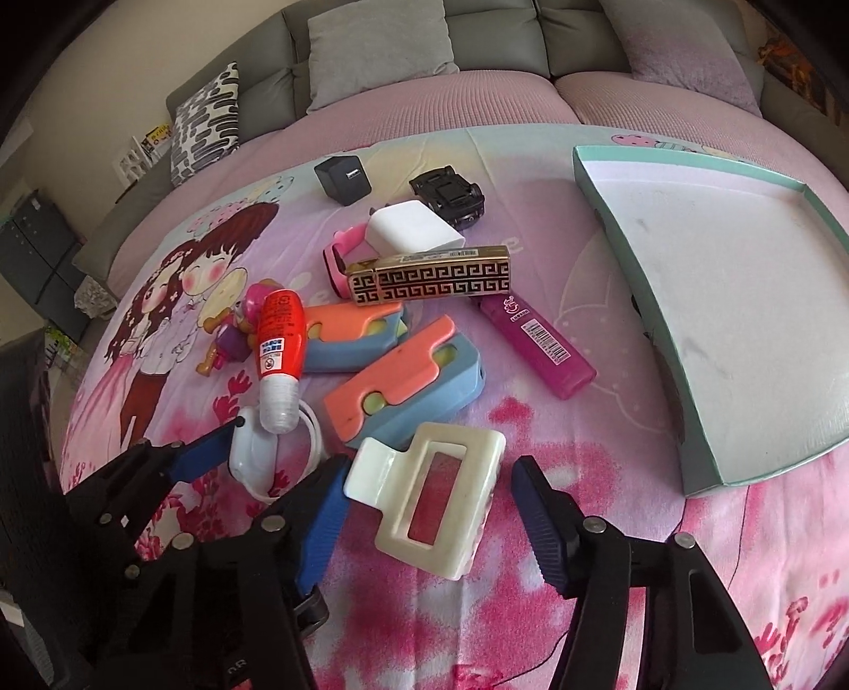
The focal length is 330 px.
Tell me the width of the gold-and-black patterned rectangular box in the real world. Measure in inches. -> About 0.9 inches
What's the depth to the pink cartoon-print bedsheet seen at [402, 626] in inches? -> About 4.0 inches
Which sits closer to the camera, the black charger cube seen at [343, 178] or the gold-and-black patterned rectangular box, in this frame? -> The gold-and-black patterned rectangular box
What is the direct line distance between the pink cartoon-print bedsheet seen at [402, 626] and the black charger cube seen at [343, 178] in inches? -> About 12.3 inches
